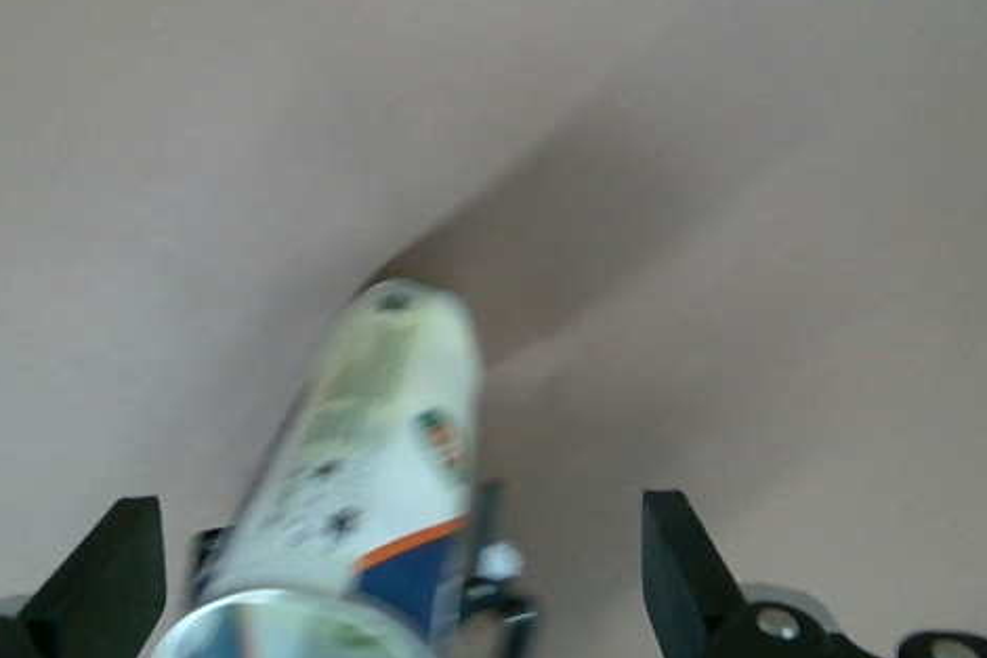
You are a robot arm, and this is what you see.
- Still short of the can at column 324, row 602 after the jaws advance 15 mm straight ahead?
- yes
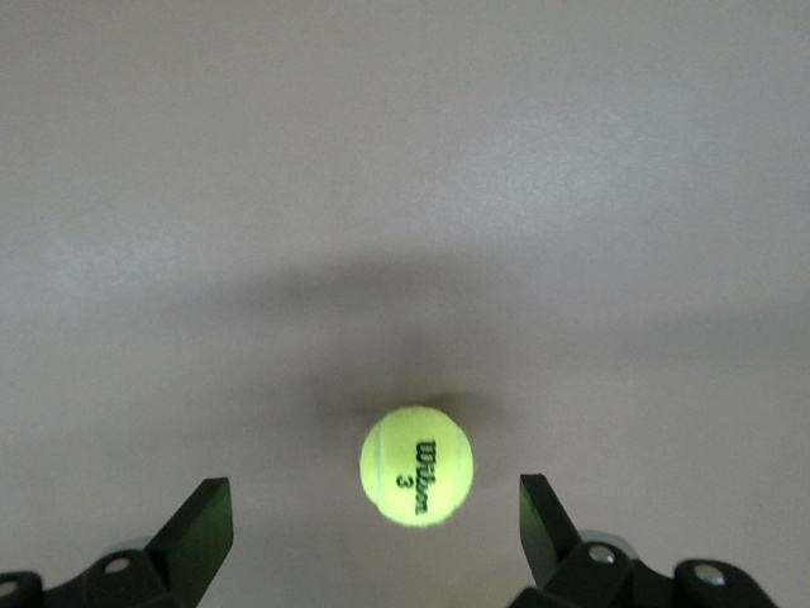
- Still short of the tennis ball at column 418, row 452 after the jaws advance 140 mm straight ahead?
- no
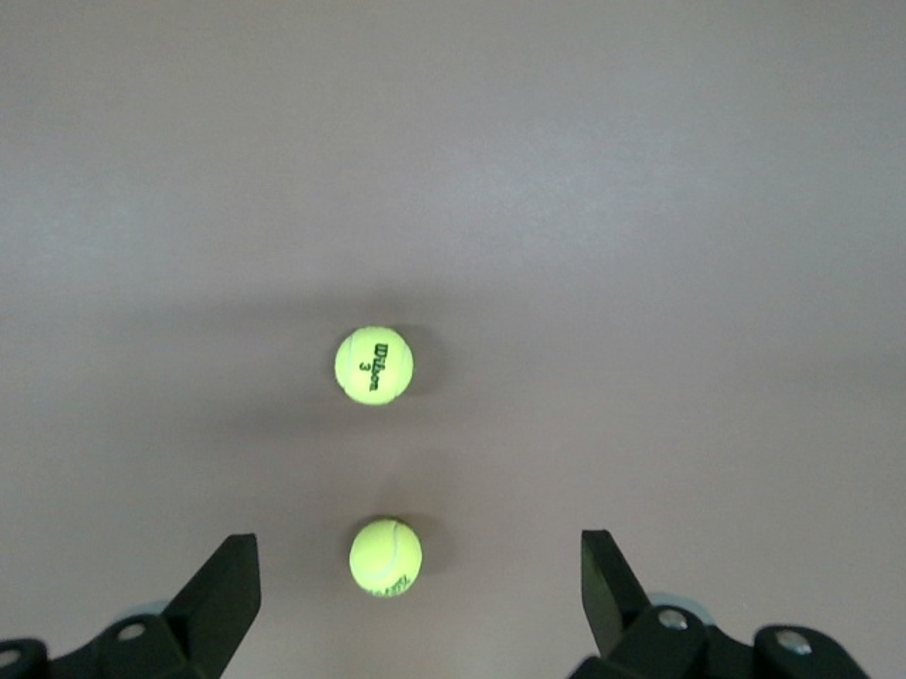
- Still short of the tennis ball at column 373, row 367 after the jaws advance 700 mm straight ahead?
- no
